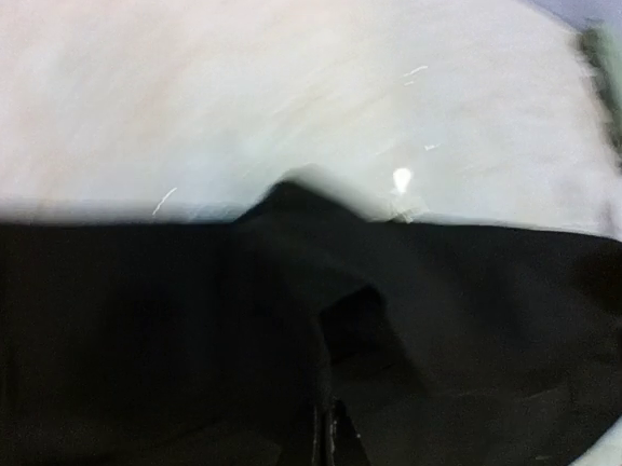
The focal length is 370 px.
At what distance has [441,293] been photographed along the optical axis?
0.256 metres

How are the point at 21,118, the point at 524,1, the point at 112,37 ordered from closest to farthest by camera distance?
the point at 21,118 < the point at 112,37 < the point at 524,1

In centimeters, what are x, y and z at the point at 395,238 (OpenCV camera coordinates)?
(5.9, 0.4, 25.2)

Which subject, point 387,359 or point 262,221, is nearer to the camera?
point 262,221

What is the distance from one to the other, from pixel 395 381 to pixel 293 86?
21.8 centimetres

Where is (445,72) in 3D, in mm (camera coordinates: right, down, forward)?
(124, -148, 303)

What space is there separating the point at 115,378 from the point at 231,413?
72mm

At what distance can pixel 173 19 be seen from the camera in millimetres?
216

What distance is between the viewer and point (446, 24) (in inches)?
12.59

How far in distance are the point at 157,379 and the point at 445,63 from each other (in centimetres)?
34.7

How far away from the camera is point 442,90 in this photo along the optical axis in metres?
0.296

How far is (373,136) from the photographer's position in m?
0.258

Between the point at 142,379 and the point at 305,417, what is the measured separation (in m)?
0.148

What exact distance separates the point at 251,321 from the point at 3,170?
17.7 centimetres

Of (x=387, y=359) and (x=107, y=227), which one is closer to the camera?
(x=107, y=227)

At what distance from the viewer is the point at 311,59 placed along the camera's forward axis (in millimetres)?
251

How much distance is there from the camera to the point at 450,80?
0.304 meters

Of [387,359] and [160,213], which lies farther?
[387,359]

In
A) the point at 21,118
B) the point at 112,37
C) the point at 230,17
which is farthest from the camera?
the point at 230,17

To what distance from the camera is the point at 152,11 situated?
0.692 feet

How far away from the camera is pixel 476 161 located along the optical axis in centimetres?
29.7

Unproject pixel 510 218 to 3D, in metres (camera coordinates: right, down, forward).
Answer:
(0.182, -0.013, 0.303)

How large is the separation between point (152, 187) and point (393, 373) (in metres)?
0.198
